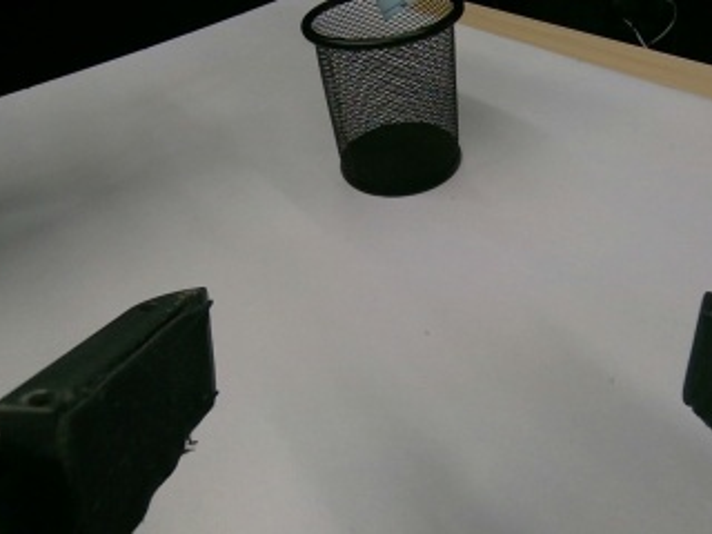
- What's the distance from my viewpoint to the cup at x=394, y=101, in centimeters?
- around 26.5 cm
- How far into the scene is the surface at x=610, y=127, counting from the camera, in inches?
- around 12.4 in
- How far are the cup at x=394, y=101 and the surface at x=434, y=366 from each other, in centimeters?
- around 14.5 cm
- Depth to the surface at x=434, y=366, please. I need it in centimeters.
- around 21.7 cm
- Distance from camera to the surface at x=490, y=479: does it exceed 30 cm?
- no
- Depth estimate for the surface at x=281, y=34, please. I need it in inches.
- around 21.4 in
